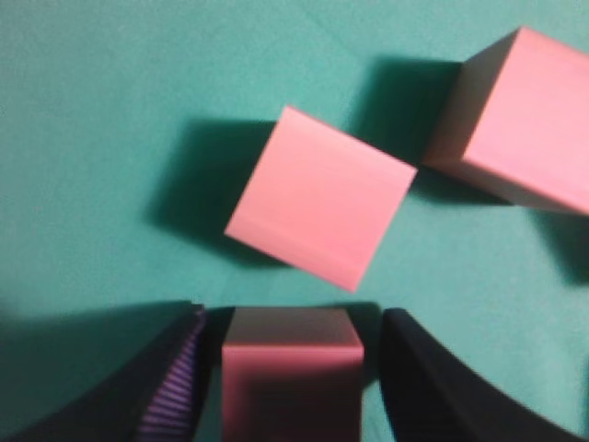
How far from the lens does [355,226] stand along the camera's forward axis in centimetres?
9.5

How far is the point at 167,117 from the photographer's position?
0.122m

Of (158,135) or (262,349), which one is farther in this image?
(158,135)

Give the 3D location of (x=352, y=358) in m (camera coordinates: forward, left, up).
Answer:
(0.096, -0.012, -0.033)

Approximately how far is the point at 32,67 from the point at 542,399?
0.550 feet

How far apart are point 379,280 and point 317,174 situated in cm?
4.6

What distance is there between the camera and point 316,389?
96 millimetres

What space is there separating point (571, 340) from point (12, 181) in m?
0.159

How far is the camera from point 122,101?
122 mm

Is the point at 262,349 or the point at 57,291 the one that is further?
the point at 57,291

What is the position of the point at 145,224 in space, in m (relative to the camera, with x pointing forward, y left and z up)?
(0.122, 0.040, -0.005)

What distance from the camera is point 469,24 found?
125mm

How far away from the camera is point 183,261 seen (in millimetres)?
122

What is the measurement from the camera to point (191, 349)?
3.88 inches

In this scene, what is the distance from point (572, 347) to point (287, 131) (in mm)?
103

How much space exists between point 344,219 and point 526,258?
0.209 ft

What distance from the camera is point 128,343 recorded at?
122 mm

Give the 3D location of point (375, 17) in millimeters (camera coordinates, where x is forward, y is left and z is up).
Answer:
(124, -21, 51)

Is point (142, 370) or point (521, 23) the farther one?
point (521, 23)

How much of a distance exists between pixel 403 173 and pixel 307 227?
0.075 feet

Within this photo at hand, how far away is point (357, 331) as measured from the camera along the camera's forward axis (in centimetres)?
12.6
